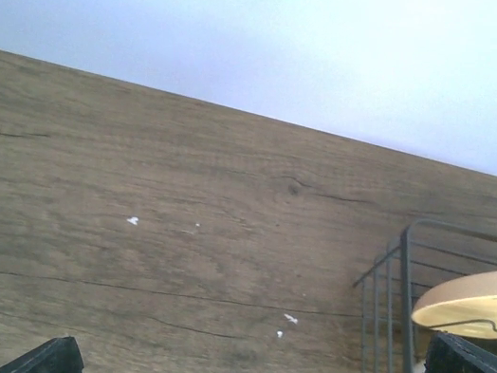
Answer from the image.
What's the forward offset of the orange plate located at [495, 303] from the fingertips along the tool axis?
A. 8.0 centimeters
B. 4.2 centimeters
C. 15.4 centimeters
C. 15.4 centimeters
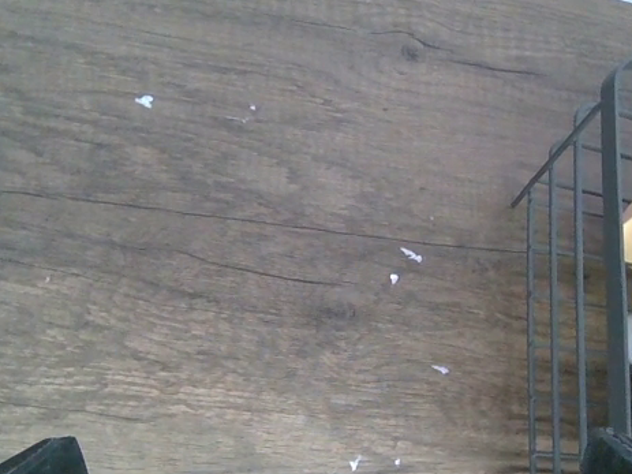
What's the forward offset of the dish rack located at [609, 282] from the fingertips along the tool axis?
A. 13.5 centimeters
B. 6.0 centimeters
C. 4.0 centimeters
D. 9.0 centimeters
A. 13.5 centimeters
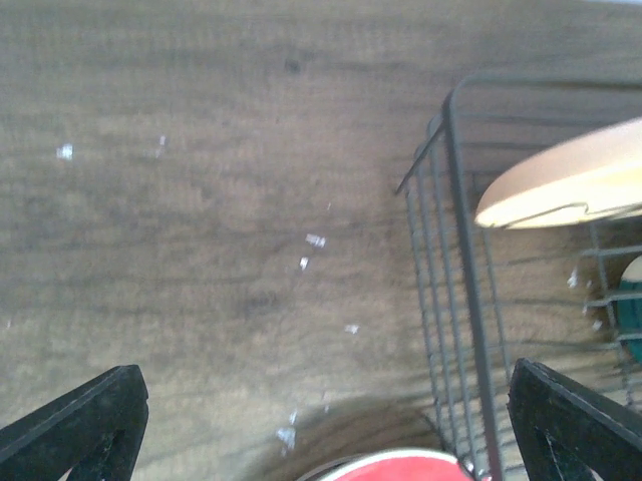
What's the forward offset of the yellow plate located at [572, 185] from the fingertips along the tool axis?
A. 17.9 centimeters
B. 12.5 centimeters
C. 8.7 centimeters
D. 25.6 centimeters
B. 12.5 centimeters
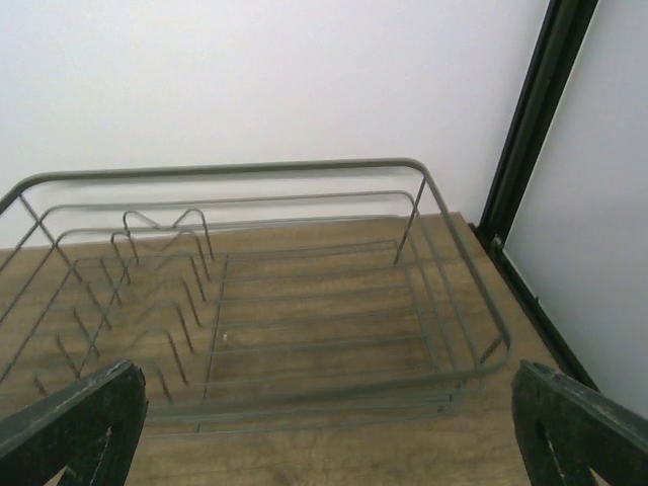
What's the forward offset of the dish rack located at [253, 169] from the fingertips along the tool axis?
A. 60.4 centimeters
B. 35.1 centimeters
B. 35.1 centimeters
